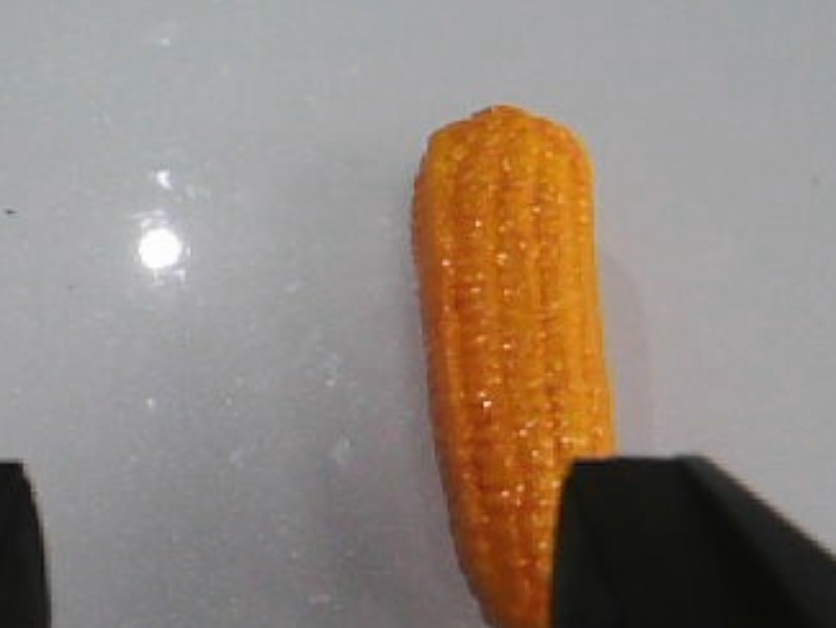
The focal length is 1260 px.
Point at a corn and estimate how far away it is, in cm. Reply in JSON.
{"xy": [508, 186], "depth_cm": 31.0}
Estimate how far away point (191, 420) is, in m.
0.338
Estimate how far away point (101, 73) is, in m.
0.405
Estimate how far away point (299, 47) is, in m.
0.398
